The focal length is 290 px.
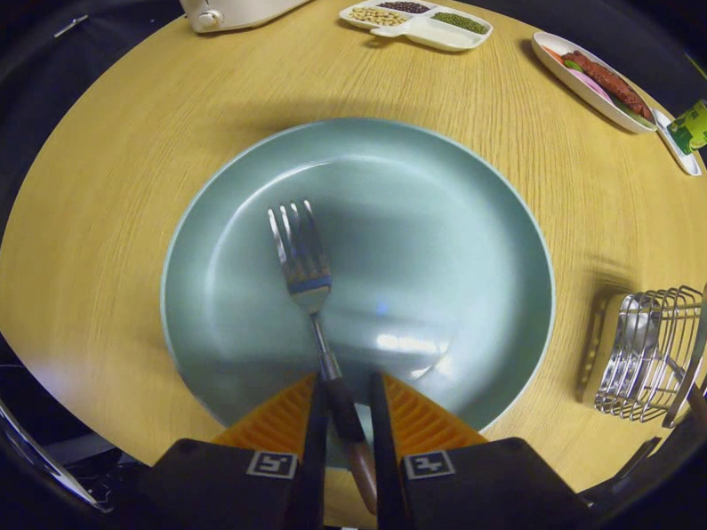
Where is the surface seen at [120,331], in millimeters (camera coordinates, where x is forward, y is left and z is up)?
(163, 176, -57)

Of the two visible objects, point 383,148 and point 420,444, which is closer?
point 420,444

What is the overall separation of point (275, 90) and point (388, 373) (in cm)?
24.3

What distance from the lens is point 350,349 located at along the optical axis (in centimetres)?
14.9

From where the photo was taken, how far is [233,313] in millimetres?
149

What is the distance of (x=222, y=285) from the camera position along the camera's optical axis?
150mm

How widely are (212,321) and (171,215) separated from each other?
94mm

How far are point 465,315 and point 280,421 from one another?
11.4cm

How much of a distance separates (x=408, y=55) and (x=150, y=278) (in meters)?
0.299

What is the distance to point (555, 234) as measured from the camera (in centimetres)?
16.9

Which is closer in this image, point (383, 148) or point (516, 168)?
point (383, 148)

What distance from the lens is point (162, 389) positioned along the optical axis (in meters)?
0.157

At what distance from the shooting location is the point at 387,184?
16.0 centimetres

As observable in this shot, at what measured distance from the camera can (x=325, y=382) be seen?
0.135m

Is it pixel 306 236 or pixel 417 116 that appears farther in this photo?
pixel 417 116

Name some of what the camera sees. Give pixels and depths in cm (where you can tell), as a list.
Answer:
- green bottle [699, 124]
- silver fork [303, 266]: 15.2 cm
- pale green plate [454, 227]: 15.8 cm
- round wooden table [116, 201]: 17.5 cm
- wire cutlery holder [646, 348]

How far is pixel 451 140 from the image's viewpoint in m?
0.138

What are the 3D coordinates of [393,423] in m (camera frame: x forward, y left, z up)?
(0.095, -0.015, -0.069)
